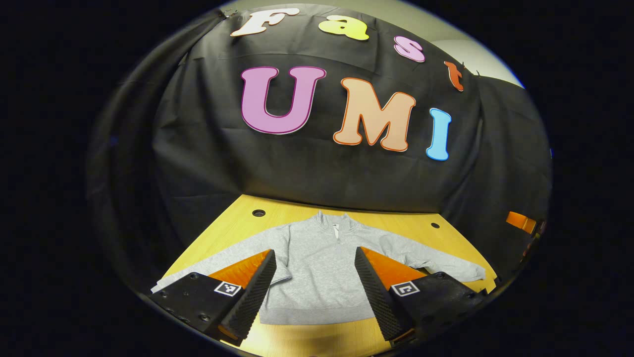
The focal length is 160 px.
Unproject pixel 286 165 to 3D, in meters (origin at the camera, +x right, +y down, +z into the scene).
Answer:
(-0.121, -0.072, 0.607)

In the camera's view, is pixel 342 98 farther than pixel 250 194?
No

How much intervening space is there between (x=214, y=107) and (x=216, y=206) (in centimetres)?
50.3

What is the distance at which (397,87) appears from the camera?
17.75 inches

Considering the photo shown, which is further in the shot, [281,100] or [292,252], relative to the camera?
[281,100]

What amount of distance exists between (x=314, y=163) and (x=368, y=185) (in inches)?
9.62

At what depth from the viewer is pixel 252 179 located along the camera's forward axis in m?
0.64

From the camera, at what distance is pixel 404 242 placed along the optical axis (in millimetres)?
462

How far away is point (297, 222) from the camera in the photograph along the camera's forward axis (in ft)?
1.76

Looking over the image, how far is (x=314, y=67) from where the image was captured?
0.42 metres

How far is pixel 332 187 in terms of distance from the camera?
640 millimetres

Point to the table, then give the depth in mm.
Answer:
(396,225), 584 mm

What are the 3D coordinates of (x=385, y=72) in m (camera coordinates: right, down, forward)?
(0.262, -0.478, 0.424)

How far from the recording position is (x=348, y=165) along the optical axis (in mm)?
599

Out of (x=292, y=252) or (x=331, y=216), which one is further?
(x=331, y=216)

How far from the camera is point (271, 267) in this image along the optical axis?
0.397 ft

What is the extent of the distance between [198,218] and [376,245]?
0.78 meters

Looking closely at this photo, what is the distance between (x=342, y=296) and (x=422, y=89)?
853mm
